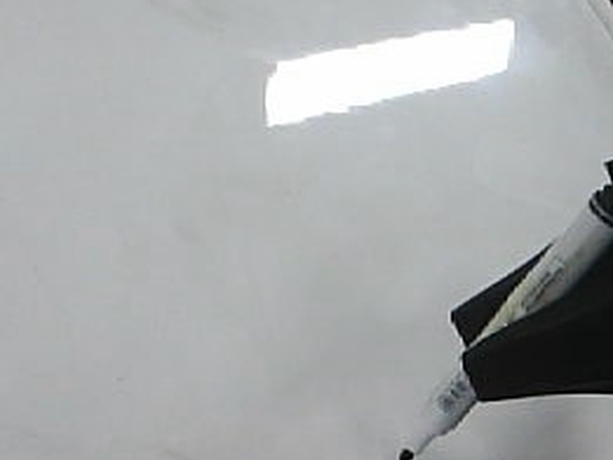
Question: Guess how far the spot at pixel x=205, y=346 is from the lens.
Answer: Approximately 17.0 inches.

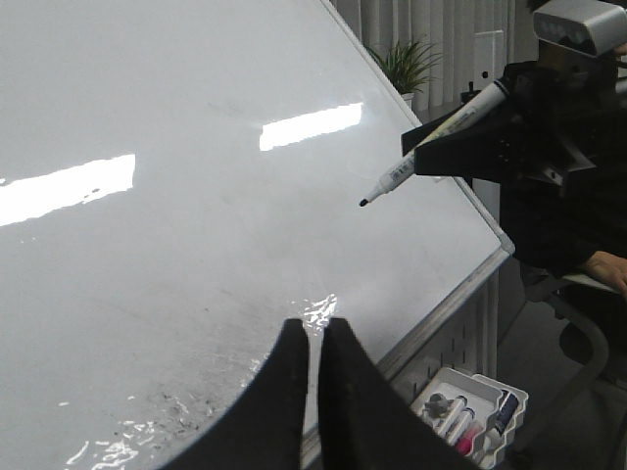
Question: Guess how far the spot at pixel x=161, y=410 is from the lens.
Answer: Approximately 12.9 inches.

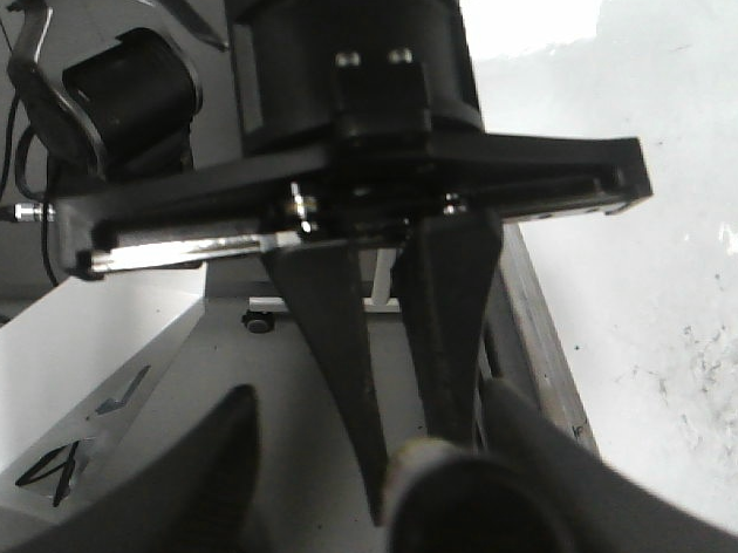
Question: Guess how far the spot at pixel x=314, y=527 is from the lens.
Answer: Approximately 42.6 inches.

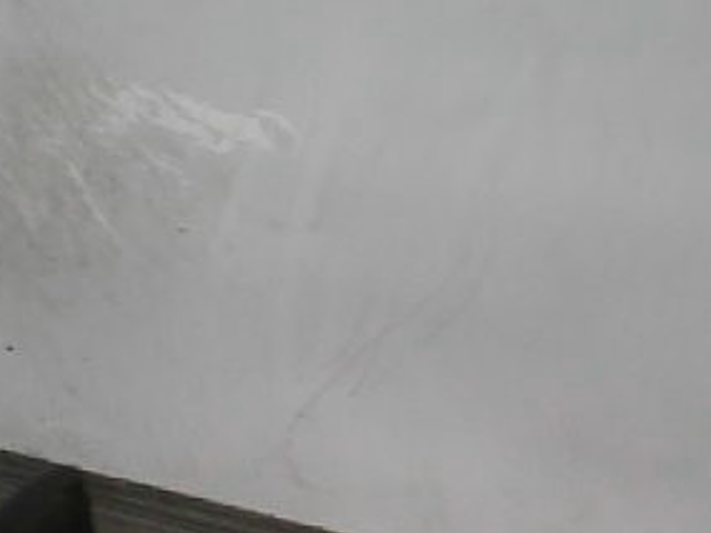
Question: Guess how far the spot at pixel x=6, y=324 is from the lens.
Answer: Approximately 13.8 inches.

